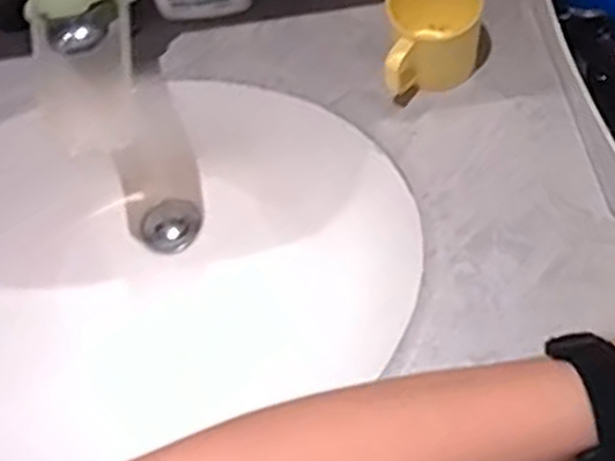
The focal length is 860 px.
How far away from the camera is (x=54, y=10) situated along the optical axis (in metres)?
0.658

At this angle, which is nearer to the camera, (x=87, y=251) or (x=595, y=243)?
(x=595, y=243)

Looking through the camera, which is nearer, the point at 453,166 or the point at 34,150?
the point at 453,166

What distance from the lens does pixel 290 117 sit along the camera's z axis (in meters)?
0.764

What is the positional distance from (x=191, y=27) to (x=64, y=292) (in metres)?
0.274

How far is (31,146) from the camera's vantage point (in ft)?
2.621

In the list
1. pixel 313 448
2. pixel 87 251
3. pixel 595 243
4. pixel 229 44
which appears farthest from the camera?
pixel 87 251

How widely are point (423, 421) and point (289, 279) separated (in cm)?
50.2

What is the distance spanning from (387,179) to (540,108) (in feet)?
0.517

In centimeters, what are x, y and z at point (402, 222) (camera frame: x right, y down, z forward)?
(8.8, -0.8, 78.6)

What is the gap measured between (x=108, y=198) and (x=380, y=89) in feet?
0.956

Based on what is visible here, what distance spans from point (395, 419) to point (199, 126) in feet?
1.694

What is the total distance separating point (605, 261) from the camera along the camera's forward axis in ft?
2.055

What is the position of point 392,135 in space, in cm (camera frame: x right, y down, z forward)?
(7.0, -7.8, 70.5)

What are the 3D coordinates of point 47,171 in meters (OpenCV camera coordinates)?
(-0.232, -0.056, 0.820)

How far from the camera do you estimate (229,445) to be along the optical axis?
0.337 metres

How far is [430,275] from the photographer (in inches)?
25.31

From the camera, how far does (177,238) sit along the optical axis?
0.857 meters

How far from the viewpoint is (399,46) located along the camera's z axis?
25.84 inches

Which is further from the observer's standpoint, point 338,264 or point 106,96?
point 338,264

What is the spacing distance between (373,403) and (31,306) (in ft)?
1.873

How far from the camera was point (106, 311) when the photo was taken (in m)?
0.853

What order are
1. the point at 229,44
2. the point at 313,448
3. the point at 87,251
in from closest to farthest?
the point at 313,448, the point at 229,44, the point at 87,251
